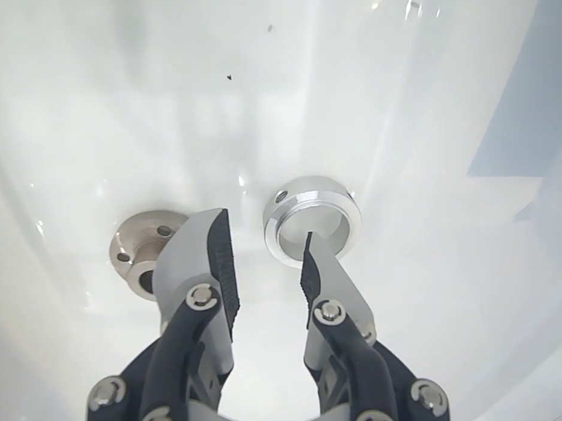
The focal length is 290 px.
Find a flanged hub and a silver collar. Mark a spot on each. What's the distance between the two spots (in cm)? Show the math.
Flanged hub: at (134, 251), depth ≈ 14.6 cm
Silver collar: at (313, 189), depth ≈ 13.5 cm
Gap across the image ≈ 9.4 cm
Depth gap = 14.6 − 13.5 = 1.1 cm
Straight-line distance = √(gap across the image² + depth gap²) = √(9.4² + 1.1²) = 9.5 cm
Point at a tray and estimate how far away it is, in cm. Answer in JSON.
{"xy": [73, 100], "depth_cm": 11.2}
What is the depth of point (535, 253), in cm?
19.2
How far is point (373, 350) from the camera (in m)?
0.079
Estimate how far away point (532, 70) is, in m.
0.116
